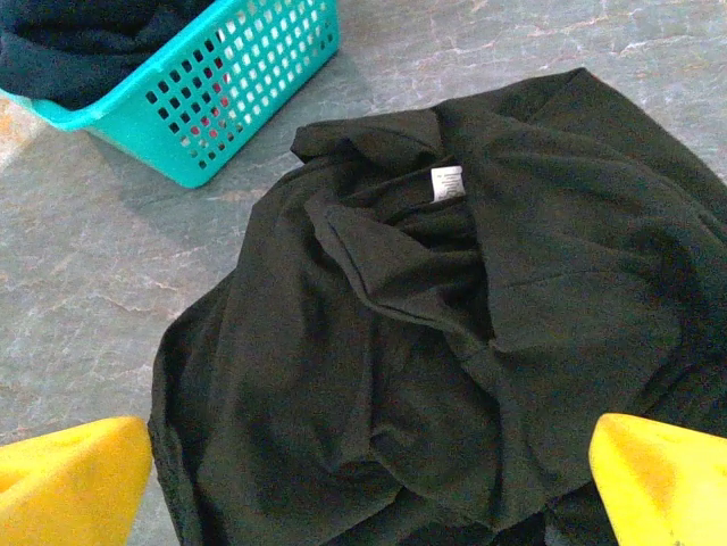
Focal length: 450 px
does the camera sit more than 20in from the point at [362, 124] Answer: No
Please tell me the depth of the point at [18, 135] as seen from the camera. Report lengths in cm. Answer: About 56.5cm
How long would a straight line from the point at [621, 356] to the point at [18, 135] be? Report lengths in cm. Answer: About 70.6cm
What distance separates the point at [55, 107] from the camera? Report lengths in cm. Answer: About 27.7cm
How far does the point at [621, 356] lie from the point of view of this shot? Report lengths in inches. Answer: About 6.0in
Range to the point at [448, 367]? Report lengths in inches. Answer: About 7.2in
